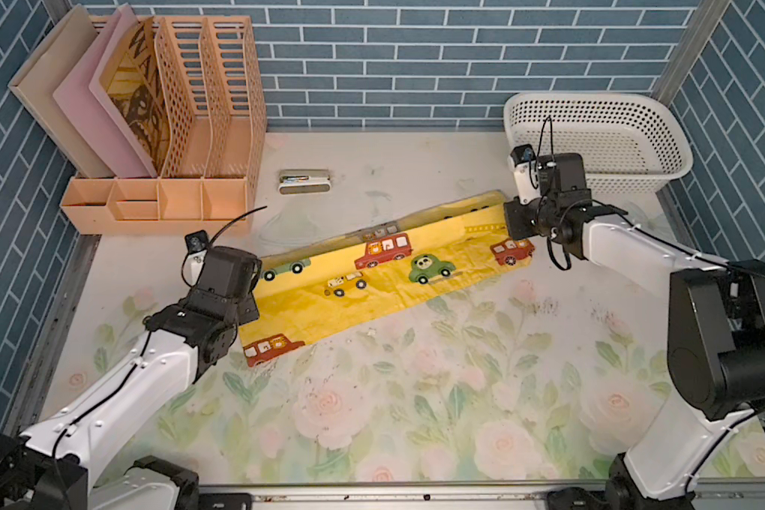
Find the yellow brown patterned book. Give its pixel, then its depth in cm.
(137, 80), 102.3 cm
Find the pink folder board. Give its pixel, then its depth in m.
(76, 96), 0.905 m
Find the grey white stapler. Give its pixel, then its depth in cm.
(289, 181), 111.2 cm
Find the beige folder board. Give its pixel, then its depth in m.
(40, 79), 0.902 m
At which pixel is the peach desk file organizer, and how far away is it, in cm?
(202, 180), 102.3 cm
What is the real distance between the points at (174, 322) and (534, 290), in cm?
63.8
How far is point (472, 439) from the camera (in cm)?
82.4
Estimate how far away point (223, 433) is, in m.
0.827
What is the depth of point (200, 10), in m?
1.041
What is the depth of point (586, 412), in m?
0.850
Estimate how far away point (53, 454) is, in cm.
43.1
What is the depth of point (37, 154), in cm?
96.4
